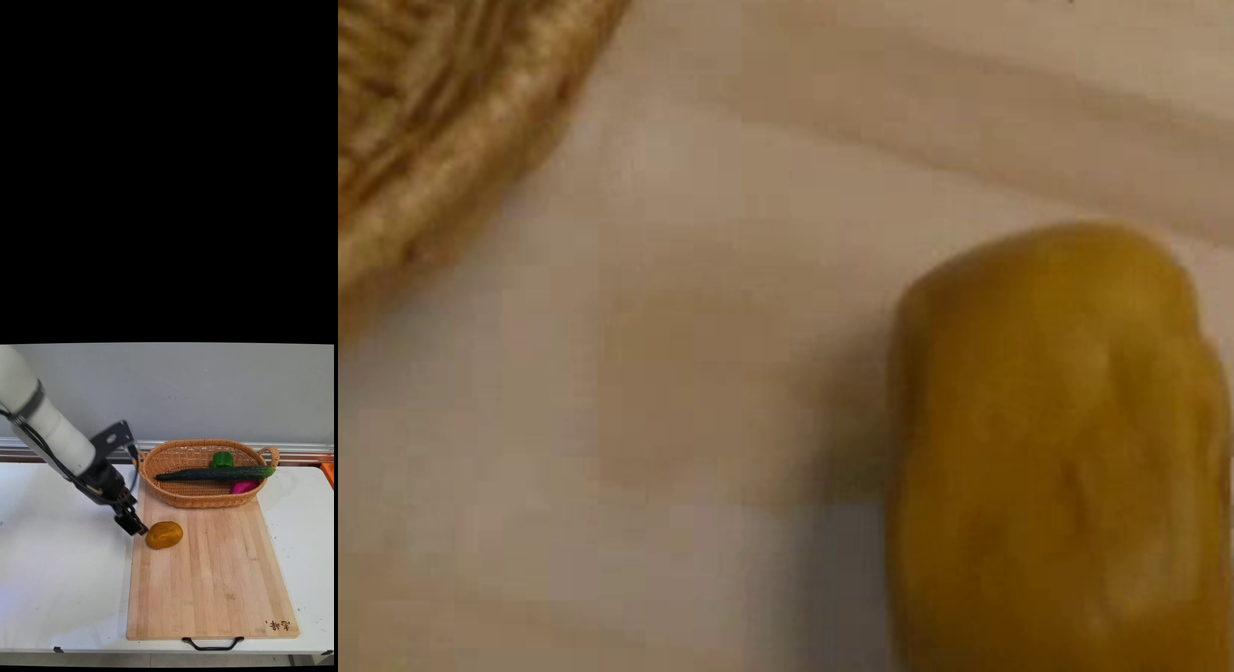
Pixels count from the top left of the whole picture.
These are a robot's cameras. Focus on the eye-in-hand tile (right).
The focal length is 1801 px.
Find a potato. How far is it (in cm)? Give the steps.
Pixel: (1065, 518)
Opposite edges: (887, 524), (1233, 510)
Size in the image = √((1233 − 887)² + (524 − 510)²) = 346 px
Real size ≈ 4.9 cm
Depth = focal length × real size / size in the image = 1801 × 4.9 / 346 = 25.5 cm
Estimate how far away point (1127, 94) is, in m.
0.314
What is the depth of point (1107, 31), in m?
0.317
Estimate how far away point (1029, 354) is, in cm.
25.4
